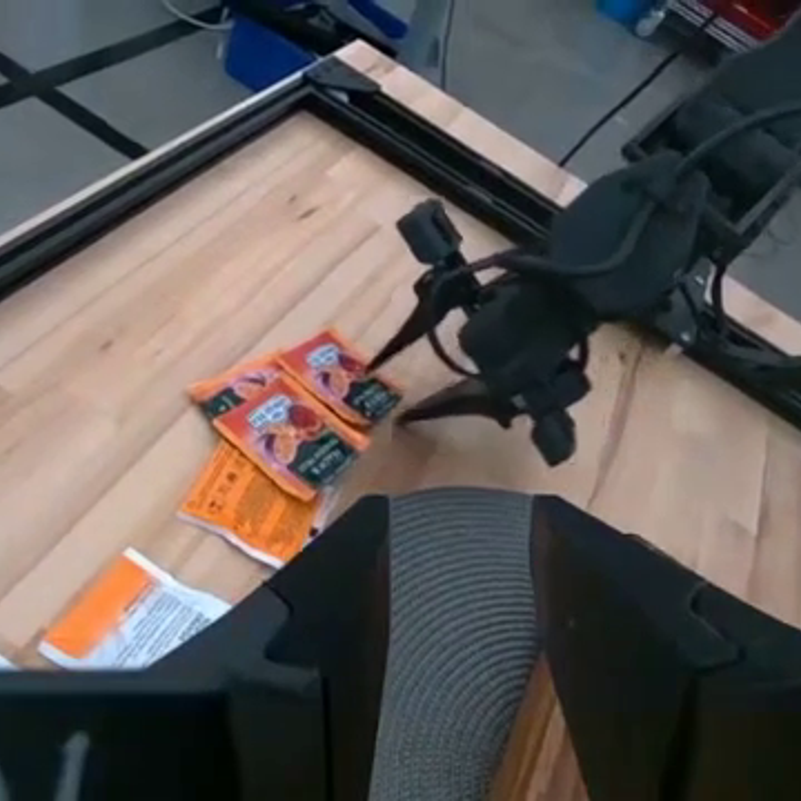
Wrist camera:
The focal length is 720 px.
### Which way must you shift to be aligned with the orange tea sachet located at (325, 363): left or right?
That's left.

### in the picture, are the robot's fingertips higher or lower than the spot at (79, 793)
The robot's fingertips are higher in the picture.

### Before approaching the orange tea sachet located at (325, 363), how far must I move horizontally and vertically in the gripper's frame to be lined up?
Move the gripper 61mm to the left and 86mm down.

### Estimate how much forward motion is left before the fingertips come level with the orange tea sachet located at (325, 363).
About 379mm.

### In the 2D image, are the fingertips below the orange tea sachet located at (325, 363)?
Yes.

